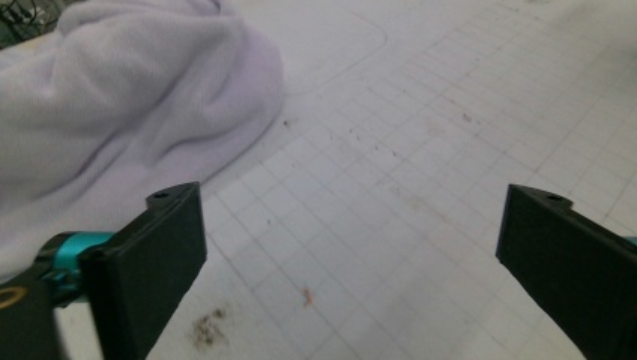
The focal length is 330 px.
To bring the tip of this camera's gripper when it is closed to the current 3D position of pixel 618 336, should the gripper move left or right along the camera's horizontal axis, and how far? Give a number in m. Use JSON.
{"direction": "right", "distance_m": 0.047}

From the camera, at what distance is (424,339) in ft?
0.557

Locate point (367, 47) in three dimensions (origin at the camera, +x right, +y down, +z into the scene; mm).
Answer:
(48, -132, 321)

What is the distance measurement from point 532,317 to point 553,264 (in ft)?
0.419

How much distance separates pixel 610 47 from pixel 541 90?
0.112m

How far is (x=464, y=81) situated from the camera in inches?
11.40

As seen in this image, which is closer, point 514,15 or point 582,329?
point 582,329

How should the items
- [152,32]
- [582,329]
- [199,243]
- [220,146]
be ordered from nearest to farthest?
1. [582,329]
2. [199,243]
3. [152,32]
4. [220,146]

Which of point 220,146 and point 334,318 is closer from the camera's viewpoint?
point 334,318

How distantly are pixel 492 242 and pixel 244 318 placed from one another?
15.4 centimetres

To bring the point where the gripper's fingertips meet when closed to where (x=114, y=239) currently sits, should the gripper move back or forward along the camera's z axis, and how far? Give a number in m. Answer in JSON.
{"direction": "back", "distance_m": 0.048}

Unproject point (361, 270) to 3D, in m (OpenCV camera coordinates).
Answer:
(0.025, 0.053, 0.192)

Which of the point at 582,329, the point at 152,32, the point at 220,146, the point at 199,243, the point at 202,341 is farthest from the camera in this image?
the point at 220,146

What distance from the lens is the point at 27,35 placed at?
4.690 feet

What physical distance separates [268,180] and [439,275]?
0.126 m

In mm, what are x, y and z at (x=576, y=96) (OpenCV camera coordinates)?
(220, -72, 277)

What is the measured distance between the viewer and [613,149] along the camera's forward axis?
24.3 centimetres

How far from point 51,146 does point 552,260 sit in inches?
9.50

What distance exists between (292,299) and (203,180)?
10.6 cm

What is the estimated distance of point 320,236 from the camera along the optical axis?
8.06 inches

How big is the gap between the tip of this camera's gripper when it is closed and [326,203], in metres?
0.106

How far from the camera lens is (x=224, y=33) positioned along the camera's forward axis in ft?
0.723

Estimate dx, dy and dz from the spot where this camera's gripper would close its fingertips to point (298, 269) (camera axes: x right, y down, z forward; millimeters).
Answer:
(-22, 45, 79)

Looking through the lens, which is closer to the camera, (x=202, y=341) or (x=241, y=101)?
(x=202, y=341)

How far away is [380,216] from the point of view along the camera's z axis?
0.212 meters

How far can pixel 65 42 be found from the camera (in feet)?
0.616

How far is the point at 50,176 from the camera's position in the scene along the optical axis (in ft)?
0.650
